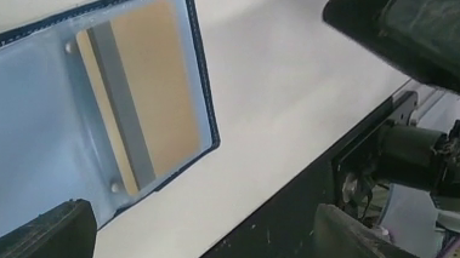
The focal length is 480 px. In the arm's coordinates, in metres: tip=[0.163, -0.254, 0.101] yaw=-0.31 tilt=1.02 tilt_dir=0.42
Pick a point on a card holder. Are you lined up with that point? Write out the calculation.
Card holder: at (84, 103)
Going straight down, the gripper lands at: (53, 157)
Offset right in the picture ≈ 0.018 m
Offset up in the picture ≈ 0.020 m
Picture right, in the arm's axes = (cos(yaw), sin(yaw)) = (cos(-0.31), sin(-0.31)) = (0.952, -0.305)
Picture up, in the arm's axes = (-sin(yaw), cos(yaw)) = (0.305, 0.952)
Move = offset right × picture right + offset up × picture up = 0.018 × (0.952, -0.305) + 0.020 × (0.305, 0.952) = (0.023, 0.014) m
Goal = tip + move = (0.163, -0.254) + (0.023, 0.014) = (0.186, -0.240) m
Distance to move = √(0.023² + 0.014²) = 0.027 m
Lined up (within 0.02 m)? 0.027 ≥ 0.02, so no
